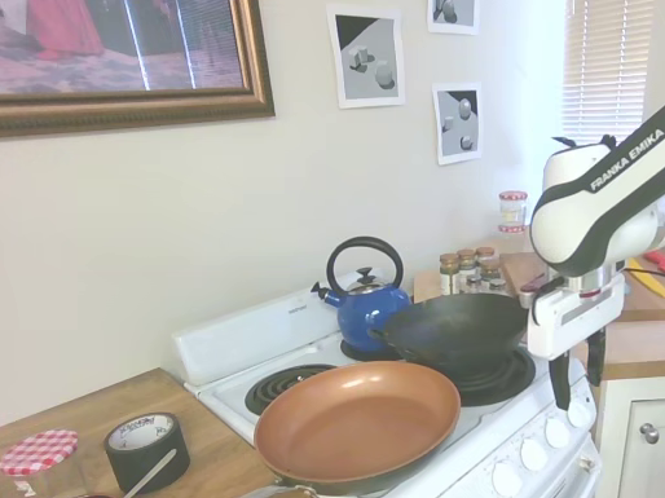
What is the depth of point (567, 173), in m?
0.62
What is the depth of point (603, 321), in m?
0.72
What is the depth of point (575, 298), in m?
0.66
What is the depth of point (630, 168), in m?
0.45
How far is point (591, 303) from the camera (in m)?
0.70
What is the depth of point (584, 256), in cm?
51.7
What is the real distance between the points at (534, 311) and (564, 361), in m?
0.10
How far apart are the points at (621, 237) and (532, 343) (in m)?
0.19
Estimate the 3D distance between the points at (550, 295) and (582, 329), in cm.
8.1
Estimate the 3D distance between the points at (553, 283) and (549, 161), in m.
0.15
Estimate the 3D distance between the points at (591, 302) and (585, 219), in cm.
22.8
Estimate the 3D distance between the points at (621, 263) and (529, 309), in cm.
16.1
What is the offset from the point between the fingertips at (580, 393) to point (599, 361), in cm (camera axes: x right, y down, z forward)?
3.0, -4.7, 0.5
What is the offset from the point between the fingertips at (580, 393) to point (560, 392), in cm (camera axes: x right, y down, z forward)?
-4.0, -0.8, -3.9
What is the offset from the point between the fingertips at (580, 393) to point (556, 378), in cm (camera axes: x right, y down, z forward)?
-4.8, -2.9, -4.7
